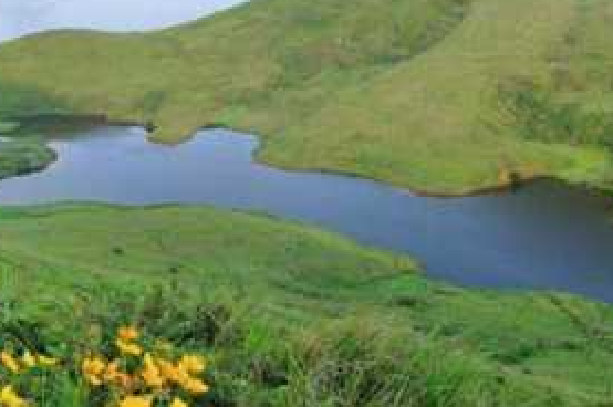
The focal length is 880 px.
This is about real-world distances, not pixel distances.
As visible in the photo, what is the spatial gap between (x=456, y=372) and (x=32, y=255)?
60.7 metres

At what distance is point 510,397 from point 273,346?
268 centimetres

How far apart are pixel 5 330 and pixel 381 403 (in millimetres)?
3292

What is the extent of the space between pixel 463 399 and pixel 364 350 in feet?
3.02

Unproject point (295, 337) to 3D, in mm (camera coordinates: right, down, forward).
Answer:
(-112, 1253, 8323)

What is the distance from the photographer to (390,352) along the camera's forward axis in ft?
25.4

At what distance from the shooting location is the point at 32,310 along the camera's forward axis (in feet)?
28.8

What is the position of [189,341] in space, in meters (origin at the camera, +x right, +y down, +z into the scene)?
(-1.03, 1.21, 7.68)

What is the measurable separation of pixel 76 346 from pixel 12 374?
0.67 m

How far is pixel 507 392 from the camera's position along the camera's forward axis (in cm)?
944

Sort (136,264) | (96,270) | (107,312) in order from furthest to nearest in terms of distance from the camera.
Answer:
1. (136,264)
2. (96,270)
3. (107,312)

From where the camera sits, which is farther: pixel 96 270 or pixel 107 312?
pixel 96 270

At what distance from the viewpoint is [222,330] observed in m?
8.05

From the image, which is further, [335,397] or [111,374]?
[335,397]

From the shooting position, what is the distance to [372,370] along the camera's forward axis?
740cm

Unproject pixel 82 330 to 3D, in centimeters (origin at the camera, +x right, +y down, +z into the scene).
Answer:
(-176, 100, 688)

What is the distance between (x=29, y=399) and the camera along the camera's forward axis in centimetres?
528

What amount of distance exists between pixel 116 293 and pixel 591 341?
217 feet

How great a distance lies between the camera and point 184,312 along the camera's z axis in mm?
8216

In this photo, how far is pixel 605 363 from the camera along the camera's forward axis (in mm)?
61973

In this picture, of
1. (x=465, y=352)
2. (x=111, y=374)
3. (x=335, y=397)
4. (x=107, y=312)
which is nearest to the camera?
(x=111, y=374)

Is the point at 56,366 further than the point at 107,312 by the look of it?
No

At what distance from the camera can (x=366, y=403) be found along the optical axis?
6932 mm
